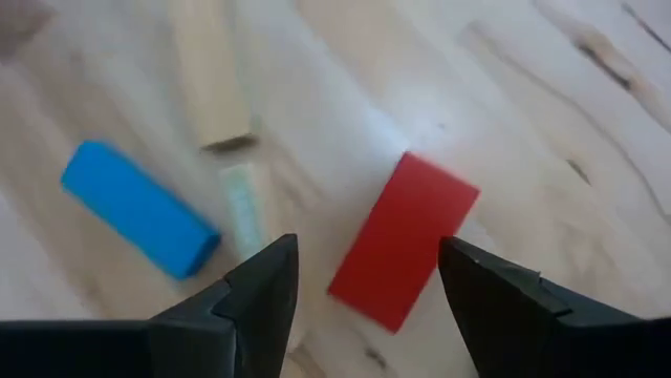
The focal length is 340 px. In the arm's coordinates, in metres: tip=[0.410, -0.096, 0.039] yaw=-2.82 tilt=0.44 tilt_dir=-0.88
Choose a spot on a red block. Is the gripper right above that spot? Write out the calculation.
Red block: pixel (404, 240)
Going straight down, the gripper lands at: (376, 244)
Error right in the image ~ 0.010 m
Error up in the image ~ 0.001 m
Image right, in the arm's axes = (cos(yaw), sin(yaw)) = (cos(-2.82), sin(-2.82)) = (-0.949, -0.316)
Image up, in the arm's axes = (-sin(yaw), cos(yaw)) = (0.316, -0.949)
Move = error right * image right + error up * image up = 0.010 * (-0.949, -0.316) + 0.001 * (0.316, -0.949) = (-0.009, -0.004) m
Target = tip + move = (0.410, -0.096) + (-0.009, -0.004) = (0.401, -0.100) m
Distance to move = sqrt((-0.009)**2 + (-0.004)**2) = 0.010 m
Lined up (within 0.02 m)? 0.010 < 0.02, so yes
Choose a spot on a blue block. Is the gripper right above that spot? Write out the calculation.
Blue block: pixel (138, 223)
Going straight down, the gripper lands at: (376, 244)
Error right in the image ~ -0.108 m
Error up in the image ~ 0.005 m
Image right, in the arm's axes = (cos(yaw), sin(yaw)) = (cos(-2.82), sin(-2.82)) = (-0.949, -0.316)
Image up, in the arm's axes = (-sin(yaw), cos(yaw)) = (0.316, -0.949)
Move = error right * image right + error up * image up = -0.108 * (-0.949, -0.316) + 0.005 * (0.316, -0.949) = (0.104, 0.029) m
Target = tip + move = (0.410, -0.096) + (0.104, 0.029) = (0.514, -0.067) m
Distance to move = sqrt(0.104**2 + 0.029**2) = 0.108 m
Lined up (within 0.02 m)? 0.108 >= 0.02, so no
